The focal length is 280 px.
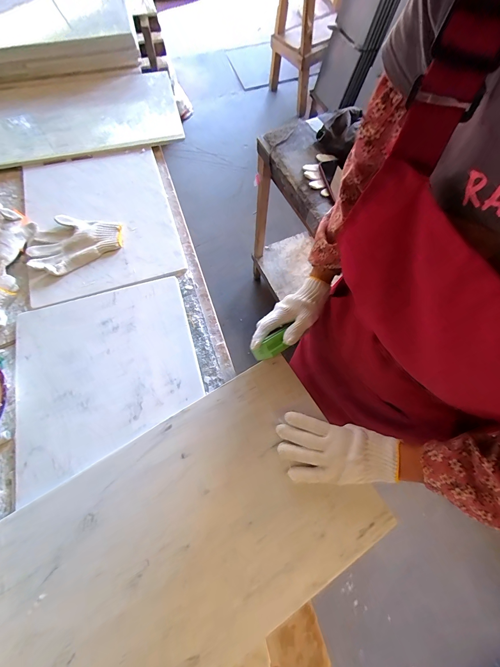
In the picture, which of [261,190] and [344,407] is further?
[261,190]

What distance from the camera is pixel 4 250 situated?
0.55 metres

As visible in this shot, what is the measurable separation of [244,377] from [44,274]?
1.507 ft

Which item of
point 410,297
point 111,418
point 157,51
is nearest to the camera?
point 410,297

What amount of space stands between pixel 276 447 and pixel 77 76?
1179 millimetres

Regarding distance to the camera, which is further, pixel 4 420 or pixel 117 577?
pixel 4 420

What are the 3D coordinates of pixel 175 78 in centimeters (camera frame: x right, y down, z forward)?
(-55.7, -191.3, 208.4)

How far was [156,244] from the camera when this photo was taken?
0.59 metres

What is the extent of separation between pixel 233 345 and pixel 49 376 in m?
0.95

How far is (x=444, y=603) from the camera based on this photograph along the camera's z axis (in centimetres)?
107.1

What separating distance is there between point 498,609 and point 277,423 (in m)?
1.40

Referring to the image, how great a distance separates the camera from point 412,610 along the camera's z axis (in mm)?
1055

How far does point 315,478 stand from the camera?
404mm

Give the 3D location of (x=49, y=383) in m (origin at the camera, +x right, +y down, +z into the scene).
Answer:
(-0.345, 0.086, 0.479)

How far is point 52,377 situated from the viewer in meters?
0.48

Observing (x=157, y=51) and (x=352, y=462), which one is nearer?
(x=352, y=462)

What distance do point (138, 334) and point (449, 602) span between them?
1524 mm

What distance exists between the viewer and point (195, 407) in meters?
0.45

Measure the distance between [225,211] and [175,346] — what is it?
1.53 metres

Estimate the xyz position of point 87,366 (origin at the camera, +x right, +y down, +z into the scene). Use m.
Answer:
(-0.288, 0.058, 0.494)

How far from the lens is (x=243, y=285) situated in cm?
167.0

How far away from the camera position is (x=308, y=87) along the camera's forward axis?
200.4 cm

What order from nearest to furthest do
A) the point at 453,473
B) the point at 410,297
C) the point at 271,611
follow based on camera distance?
1. the point at 410,297
2. the point at 453,473
3. the point at 271,611
